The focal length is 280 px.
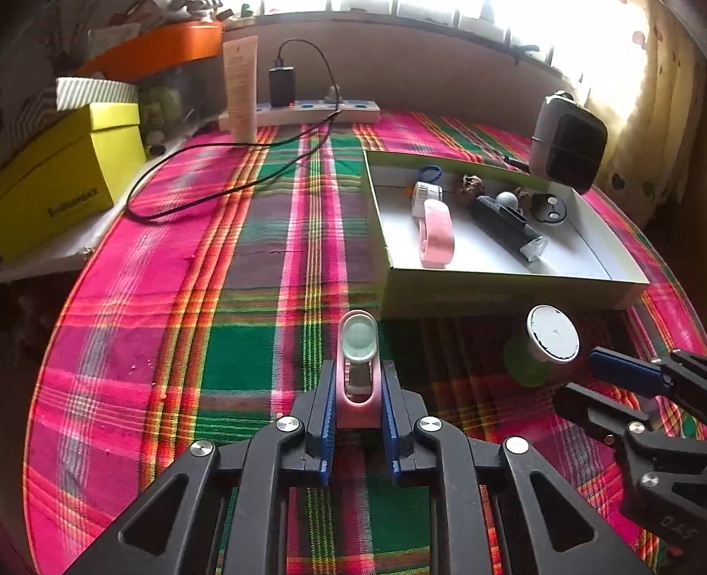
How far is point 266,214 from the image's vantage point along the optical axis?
0.683 feet

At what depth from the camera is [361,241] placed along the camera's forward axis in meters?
0.19

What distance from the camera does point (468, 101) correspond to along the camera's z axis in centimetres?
50.8

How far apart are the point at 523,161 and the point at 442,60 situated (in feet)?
1.00

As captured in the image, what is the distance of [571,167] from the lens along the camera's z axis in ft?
0.90

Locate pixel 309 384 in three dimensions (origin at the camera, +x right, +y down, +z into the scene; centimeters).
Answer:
(-2.0, 4.4, 12.4)

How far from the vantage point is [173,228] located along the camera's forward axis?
0.20 m

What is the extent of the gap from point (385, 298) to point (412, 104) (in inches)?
22.53

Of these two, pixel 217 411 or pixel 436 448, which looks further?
pixel 217 411

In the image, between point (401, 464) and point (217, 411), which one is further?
point (217, 411)

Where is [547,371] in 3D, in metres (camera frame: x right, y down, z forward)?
(0.095, 0.040, 0.111)

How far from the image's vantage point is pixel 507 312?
0.490ft

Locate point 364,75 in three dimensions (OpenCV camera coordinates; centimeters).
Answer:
(2.3, -44.4, 47.3)

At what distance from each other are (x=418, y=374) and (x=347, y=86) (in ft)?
1.93

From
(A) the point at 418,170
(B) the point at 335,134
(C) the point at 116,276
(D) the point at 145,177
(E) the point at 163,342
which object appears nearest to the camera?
(E) the point at 163,342

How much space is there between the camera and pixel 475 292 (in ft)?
0.43

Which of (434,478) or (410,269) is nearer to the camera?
(434,478)

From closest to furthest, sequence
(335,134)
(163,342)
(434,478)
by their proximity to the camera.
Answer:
(434,478) → (163,342) → (335,134)

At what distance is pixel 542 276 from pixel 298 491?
0.511 feet

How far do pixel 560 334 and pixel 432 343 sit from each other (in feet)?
0.22

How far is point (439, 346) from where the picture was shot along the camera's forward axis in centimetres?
14.0

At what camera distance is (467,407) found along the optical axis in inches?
4.66

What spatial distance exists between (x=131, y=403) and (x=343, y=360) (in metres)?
0.12
